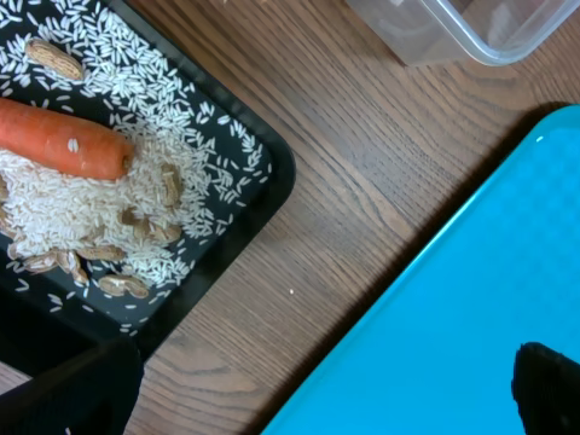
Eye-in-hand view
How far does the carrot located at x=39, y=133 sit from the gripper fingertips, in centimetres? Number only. 19.2
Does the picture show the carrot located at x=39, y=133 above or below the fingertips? above
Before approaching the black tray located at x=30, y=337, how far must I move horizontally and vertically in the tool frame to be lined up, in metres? left: 0.173, then down: 0.089
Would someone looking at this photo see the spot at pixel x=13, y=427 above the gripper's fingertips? no
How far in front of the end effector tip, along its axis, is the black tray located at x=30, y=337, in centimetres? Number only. 10.1
